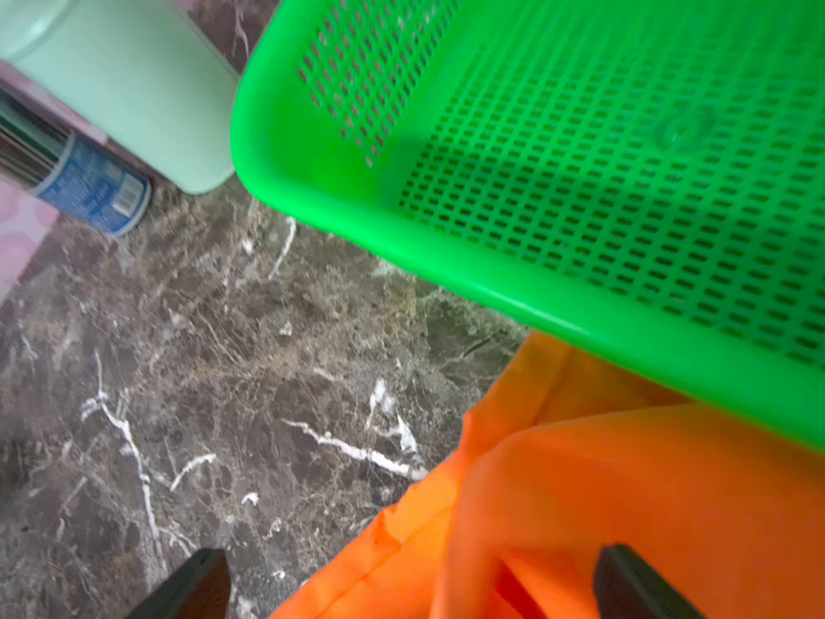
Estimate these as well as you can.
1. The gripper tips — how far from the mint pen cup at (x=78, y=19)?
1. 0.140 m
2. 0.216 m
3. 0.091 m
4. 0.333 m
4
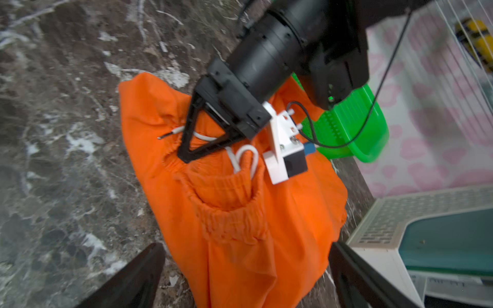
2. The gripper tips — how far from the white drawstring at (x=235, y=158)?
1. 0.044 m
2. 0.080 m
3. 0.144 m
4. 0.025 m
2
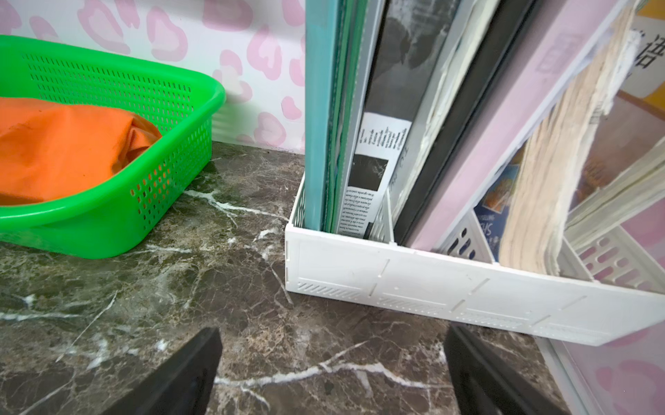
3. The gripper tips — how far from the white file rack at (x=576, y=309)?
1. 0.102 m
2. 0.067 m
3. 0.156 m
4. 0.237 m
4
